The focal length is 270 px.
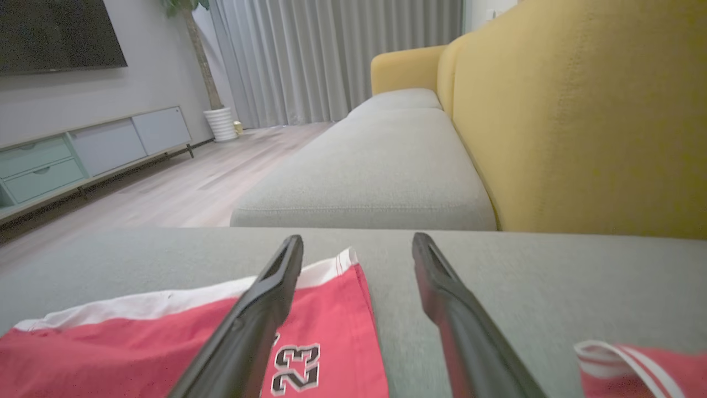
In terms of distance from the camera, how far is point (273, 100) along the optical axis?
376.4 centimetres

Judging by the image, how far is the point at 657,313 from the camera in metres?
0.194

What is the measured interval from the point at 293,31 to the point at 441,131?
10.937 ft

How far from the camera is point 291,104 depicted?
374.2cm

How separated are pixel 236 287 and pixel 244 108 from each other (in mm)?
4291

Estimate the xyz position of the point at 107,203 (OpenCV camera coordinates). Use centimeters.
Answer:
(-169.9, -12.5, 182.3)

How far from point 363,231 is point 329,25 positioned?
12.094ft

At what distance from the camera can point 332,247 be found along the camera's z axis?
331 mm

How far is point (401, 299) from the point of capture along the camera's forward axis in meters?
0.235

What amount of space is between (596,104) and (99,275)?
0.657 m

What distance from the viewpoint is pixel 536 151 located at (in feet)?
1.287

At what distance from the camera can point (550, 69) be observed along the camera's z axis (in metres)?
0.345

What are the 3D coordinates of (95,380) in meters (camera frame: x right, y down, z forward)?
(-0.154, 0.095, 0.154)

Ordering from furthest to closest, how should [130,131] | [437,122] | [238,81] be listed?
[238,81] > [130,131] > [437,122]

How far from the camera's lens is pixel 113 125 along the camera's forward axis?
196.3 cm

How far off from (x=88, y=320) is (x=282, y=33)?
400.0 cm

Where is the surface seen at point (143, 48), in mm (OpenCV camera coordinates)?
(-2014, -1650, 2503)

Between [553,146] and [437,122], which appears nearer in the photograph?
[553,146]

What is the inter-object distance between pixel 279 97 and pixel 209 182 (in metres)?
2.314

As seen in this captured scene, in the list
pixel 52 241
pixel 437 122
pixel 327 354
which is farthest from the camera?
pixel 52 241

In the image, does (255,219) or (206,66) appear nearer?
(255,219)

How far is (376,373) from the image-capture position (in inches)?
6.31

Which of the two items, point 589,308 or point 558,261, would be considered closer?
point 589,308
